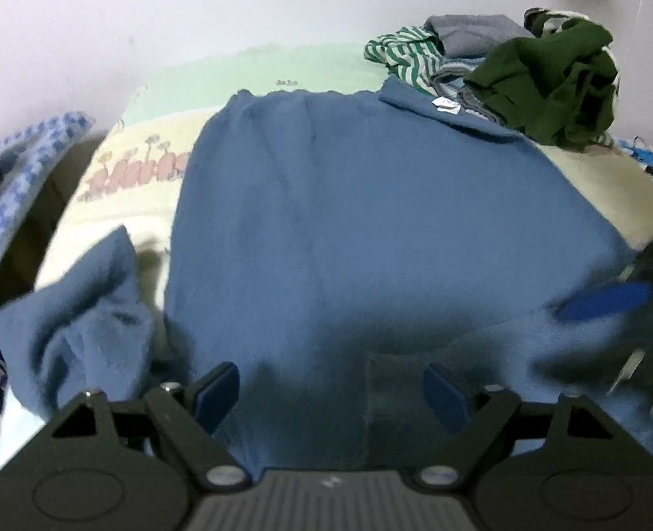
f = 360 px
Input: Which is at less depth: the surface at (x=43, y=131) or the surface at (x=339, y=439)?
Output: surface at (x=339, y=439)
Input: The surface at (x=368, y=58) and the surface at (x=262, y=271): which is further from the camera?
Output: surface at (x=368, y=58)
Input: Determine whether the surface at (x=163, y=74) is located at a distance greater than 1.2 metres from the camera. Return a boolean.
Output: false
